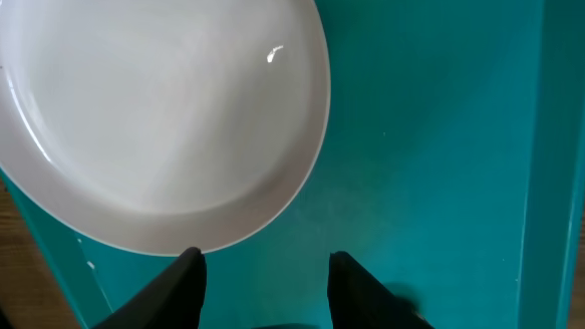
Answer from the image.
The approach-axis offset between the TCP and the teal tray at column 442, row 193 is 7.4 centimetres.
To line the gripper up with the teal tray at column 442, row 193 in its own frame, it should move 9.3 centimetres right and 2.4 centimetres down.
